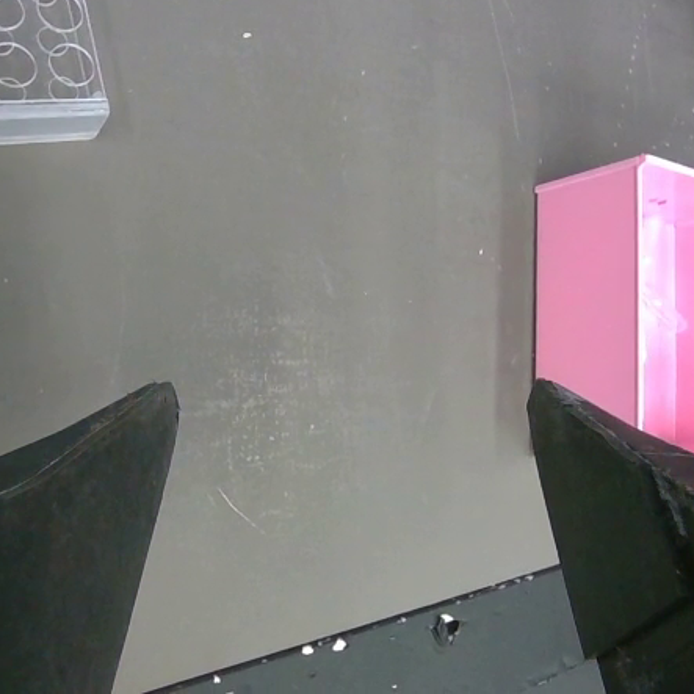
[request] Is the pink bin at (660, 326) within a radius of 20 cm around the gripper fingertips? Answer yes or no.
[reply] no
